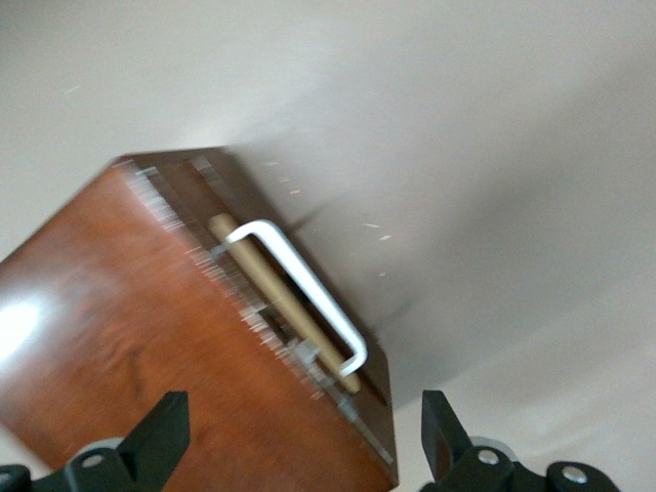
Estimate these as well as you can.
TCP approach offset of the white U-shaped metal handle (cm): 17.4
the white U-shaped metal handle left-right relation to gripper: left
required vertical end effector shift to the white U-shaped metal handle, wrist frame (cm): 6.4 up
